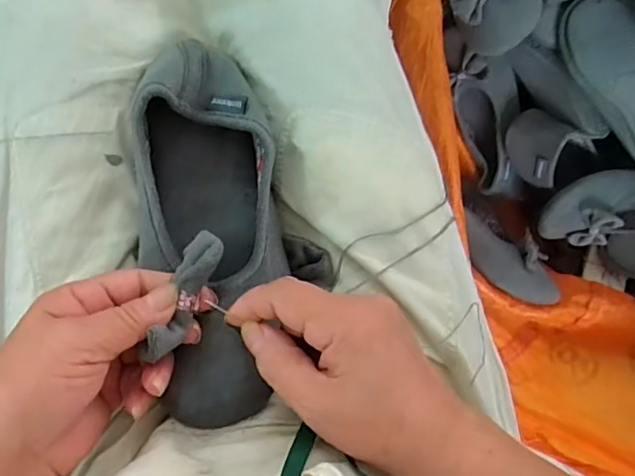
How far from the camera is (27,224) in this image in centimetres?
33.7

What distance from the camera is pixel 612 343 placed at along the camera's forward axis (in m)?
0.740

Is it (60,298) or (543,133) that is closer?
(60,298)

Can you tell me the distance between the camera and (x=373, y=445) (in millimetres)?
255

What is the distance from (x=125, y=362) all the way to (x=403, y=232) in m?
0.187

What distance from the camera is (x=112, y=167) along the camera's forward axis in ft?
1.132

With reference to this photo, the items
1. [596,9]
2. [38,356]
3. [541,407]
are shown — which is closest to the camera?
[38,356]

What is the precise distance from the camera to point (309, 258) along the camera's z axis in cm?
35.6

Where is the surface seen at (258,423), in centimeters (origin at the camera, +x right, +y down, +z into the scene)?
(-3.3, 10.6, 31.3)

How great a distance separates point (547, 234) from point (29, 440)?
2.130 ft

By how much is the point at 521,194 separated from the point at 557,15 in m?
0.238

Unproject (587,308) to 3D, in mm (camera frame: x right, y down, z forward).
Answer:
(345, 90, 702)

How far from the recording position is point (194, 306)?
0.987 feet

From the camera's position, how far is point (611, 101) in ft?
2.208

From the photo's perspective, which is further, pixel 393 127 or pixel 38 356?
pixel 393 127

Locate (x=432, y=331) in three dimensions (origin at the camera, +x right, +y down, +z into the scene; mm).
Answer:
(74, 61, 355)

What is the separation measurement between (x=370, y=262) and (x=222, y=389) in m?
0.118

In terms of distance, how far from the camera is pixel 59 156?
13.21 inches

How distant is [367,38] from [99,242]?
219 mm

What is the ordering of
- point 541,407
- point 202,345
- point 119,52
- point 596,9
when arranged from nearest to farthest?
point 202,345, point 119,52, point 596,9, point 541,407

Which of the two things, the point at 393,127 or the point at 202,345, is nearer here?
the point at 202,345

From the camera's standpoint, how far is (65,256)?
0.342 m

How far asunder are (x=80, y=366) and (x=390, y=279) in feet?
0.613
